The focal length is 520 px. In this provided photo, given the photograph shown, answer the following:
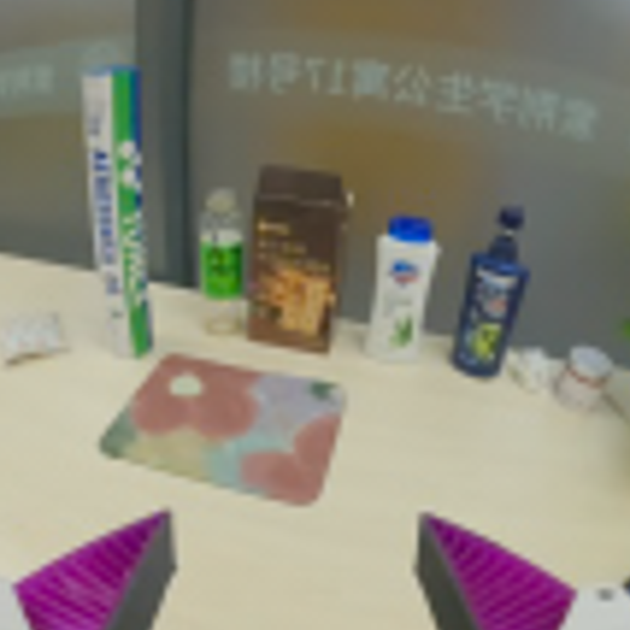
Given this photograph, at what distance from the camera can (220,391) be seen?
63.8cm

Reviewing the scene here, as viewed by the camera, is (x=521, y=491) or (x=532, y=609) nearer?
(x=532, y=609)

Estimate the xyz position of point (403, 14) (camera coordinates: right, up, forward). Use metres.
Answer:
(0.136, 0.451, 0.672)

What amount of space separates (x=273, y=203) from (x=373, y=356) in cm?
25.4

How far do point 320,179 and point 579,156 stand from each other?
0.422 m

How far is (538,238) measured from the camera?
2.568 feet

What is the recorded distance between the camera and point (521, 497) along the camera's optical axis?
0.511 m

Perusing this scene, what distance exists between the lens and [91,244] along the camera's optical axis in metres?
1.012

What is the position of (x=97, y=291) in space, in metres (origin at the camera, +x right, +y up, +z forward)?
(-0.384, 0.044, 0.855)

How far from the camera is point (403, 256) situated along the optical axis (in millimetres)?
646

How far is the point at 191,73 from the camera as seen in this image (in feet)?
2.612

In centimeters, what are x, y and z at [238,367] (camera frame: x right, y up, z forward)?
(-10.2, -7.1, 68.5)

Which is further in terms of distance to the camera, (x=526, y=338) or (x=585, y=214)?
(x=526, y=338)

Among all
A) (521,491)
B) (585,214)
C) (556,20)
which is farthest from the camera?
(585,214)

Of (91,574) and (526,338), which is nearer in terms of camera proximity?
(91,574)

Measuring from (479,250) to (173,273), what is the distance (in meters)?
0.549

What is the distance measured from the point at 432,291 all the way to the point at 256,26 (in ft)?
1.754

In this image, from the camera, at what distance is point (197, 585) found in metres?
0.399

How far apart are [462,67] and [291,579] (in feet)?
2.325

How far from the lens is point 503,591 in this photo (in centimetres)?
10.9

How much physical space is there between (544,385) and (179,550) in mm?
533

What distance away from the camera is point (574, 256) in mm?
778

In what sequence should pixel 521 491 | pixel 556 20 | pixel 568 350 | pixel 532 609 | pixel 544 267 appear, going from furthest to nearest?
pixel 568 350, pixel 544 267, pixel 556 20, pixel 521 491, pixel 532 609
